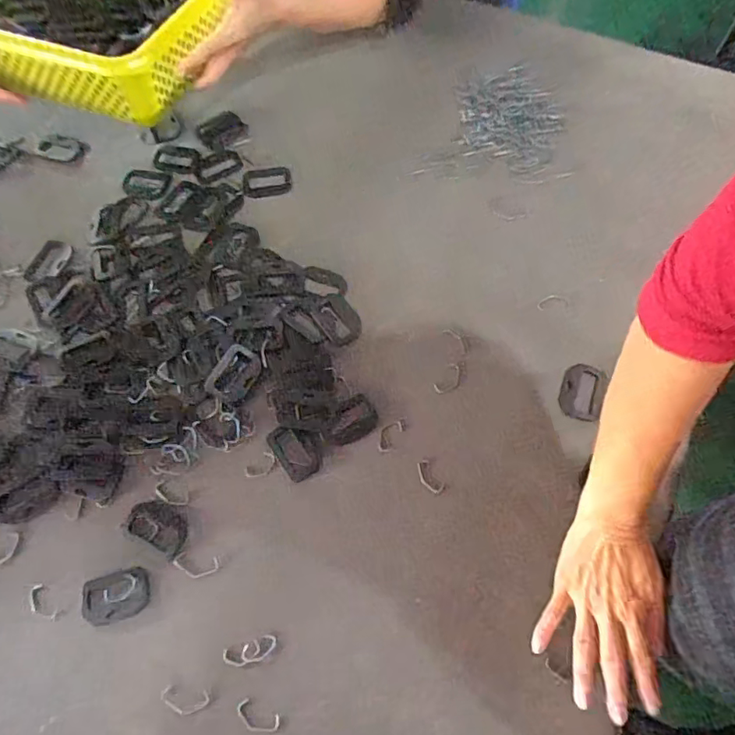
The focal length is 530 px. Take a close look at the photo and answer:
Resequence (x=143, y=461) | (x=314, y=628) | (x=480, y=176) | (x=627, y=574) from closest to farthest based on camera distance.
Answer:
(x=627, y=574)
(x=314, y=628)
(x=143, y=461)
(x=480, y=176)

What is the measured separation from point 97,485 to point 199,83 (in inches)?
18.27

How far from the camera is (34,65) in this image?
1.758 feet

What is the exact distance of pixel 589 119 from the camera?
0.71m

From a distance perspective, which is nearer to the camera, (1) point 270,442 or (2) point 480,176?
(1) point 270,442

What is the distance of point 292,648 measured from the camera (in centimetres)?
48.0

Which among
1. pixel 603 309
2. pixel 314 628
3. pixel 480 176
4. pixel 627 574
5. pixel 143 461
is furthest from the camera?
pixel 480 176

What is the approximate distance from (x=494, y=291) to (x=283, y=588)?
388 millimetres

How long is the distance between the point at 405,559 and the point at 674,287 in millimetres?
331

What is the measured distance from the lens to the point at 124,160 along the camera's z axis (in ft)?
2.27

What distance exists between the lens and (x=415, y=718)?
46.0 centimetres

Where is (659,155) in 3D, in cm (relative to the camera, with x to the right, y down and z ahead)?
(37.1, -26.9, 67.6)

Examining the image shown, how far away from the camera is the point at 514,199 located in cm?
67.0

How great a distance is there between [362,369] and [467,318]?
133 millimetres

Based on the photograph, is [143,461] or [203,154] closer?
[143,461]

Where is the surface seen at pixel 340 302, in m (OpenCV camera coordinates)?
(-0.031, -0.075, 0.606)

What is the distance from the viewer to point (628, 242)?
0.64m

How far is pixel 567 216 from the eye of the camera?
65.9 cm

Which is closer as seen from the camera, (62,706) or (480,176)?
(62,706)

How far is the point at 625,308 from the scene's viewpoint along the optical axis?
59.6cm

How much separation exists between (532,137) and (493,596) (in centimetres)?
56.5

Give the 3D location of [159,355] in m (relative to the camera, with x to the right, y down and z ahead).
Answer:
(-0.226, -0.013, 0.578)

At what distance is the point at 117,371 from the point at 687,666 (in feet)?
1.92
